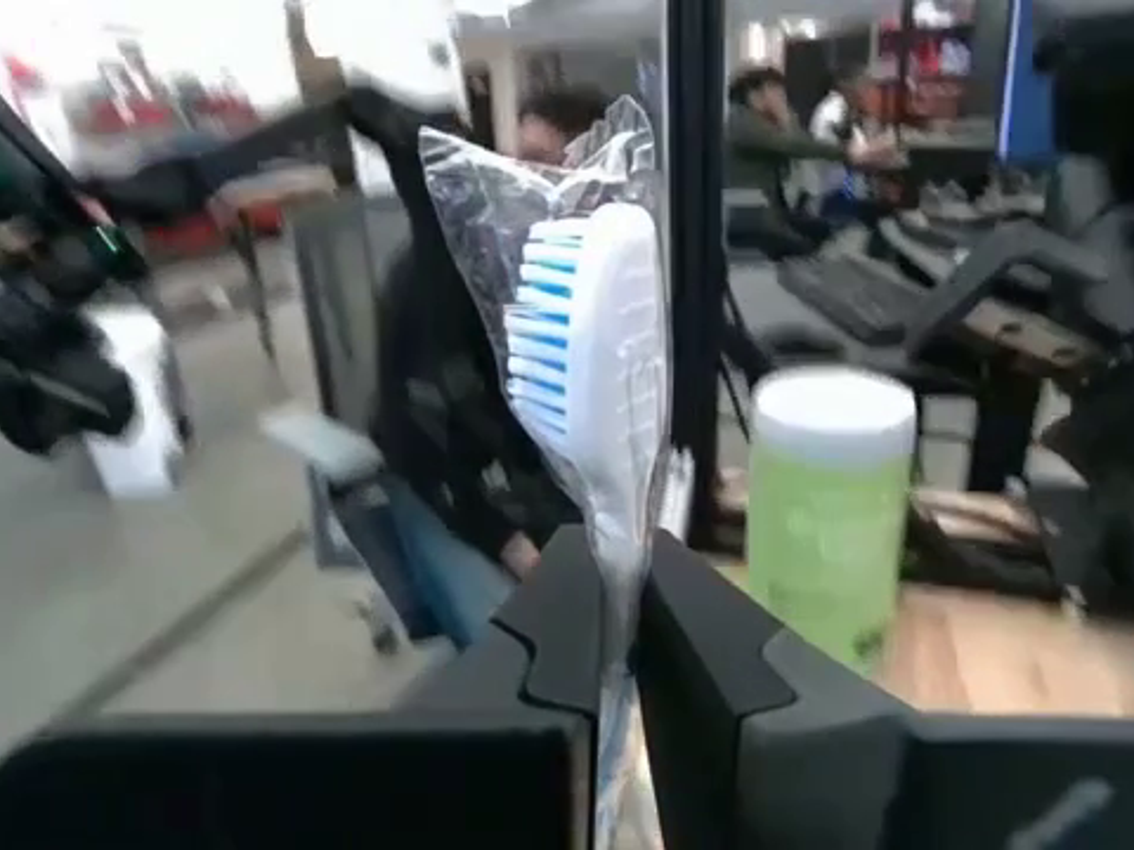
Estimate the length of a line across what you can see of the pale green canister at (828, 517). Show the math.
Physical size ≈ 10.2 cm
Opposite edges: (749, 512), (903, 522)
Size in the image = √((903 − 749)² + (522 − 512)²) = 154 px
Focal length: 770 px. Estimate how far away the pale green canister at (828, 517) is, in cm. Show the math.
Depth = focal length × physical size ÷ size in the image = 770 × 10.2 ÷ 154 = 51.0 cm
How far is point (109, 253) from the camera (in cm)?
47.9
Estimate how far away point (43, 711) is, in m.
1.770
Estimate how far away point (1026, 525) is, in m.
0.732
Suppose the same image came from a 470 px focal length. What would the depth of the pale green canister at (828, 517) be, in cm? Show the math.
Depth = focal length × physical size ÷ size in the image = 470 × 10.2 ÷ 154 = 31.1 cm
